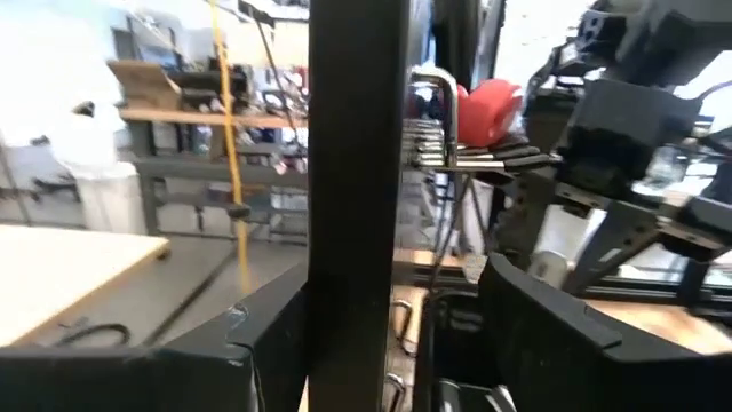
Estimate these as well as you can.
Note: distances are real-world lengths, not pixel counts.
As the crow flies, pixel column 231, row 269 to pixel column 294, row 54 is 1504 mm.
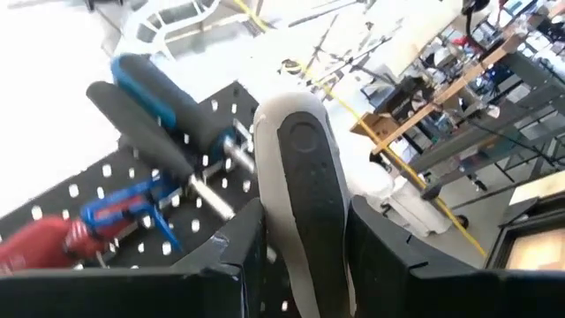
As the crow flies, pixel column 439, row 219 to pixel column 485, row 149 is 808 mm.
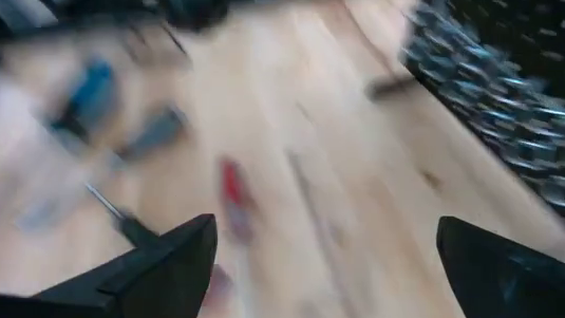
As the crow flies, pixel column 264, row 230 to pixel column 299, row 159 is 95 mm.
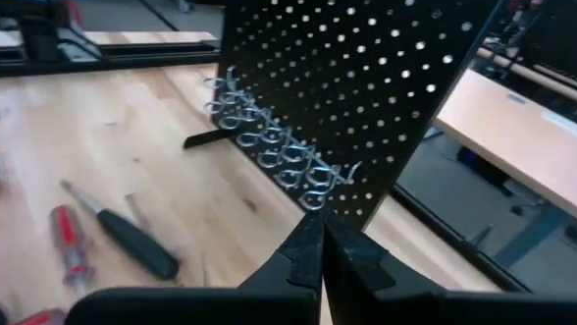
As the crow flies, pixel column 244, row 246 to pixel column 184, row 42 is 558 mm.
